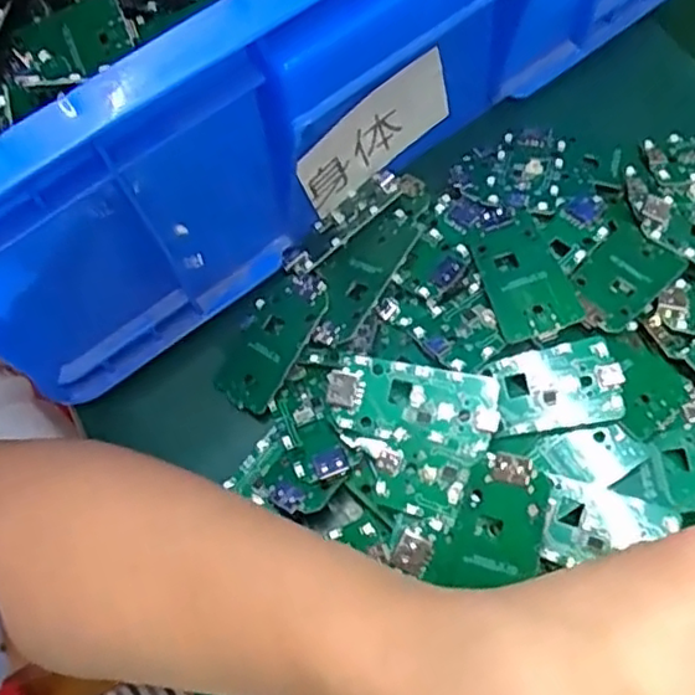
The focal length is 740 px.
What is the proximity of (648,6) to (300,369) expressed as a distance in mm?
263

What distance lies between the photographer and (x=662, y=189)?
0.33m

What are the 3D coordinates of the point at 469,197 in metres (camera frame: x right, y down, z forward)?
(0.054, -0.066, 0.330)

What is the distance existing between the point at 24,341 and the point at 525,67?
265 mm

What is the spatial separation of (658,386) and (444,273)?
0.09 m

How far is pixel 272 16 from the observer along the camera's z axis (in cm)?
21.8

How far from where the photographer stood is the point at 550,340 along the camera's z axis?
0.28 metres

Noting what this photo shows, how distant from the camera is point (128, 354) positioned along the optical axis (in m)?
0.32

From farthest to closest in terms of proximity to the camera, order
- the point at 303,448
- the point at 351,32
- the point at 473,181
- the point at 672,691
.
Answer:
the point at 473,181, the point at 303,448, the point at 351,32, the point at 672,691

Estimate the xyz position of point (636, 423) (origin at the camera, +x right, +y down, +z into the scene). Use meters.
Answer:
(0.106, 0.028, 0.273)

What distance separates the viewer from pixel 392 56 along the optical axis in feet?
0.86

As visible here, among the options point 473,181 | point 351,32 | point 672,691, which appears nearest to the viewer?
point 672,691

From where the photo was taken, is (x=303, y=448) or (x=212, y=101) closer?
(x=212, y=101)

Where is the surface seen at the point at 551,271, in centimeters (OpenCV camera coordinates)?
(8.2, -3.1, 29.7)

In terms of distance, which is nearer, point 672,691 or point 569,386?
point 672,691

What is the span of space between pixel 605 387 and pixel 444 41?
15.9cm

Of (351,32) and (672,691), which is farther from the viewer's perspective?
(351,32)

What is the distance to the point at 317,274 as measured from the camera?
13.07 inches

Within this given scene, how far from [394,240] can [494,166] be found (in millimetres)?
62

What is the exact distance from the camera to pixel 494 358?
288 millimetres

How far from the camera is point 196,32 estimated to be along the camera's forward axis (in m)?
0.21

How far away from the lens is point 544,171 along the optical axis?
13.23 inches

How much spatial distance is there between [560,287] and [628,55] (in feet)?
0.54
